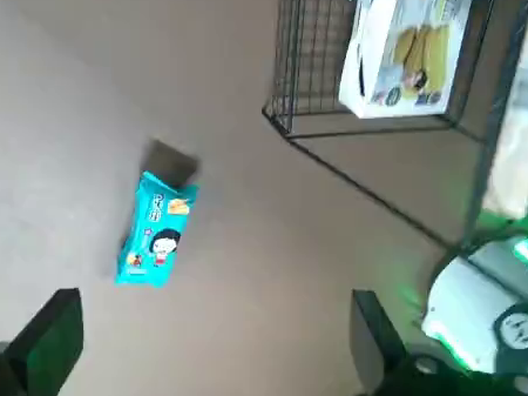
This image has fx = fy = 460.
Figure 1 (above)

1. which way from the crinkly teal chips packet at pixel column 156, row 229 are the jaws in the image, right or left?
right
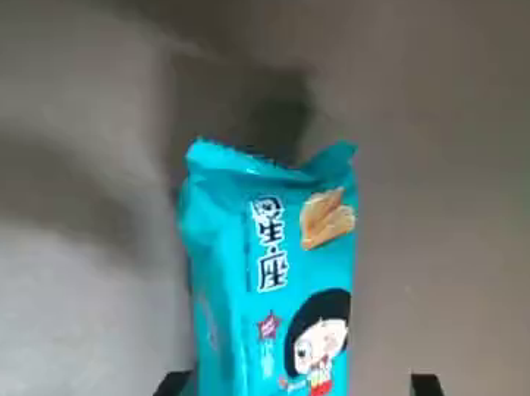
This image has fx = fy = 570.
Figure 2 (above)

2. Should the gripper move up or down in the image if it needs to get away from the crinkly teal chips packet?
down
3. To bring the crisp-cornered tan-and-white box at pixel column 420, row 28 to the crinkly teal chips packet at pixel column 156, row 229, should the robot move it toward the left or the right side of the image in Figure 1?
left
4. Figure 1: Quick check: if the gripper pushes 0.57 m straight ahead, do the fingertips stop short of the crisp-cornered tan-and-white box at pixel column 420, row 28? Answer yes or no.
no
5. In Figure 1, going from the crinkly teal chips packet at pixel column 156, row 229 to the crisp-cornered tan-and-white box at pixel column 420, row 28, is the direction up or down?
up
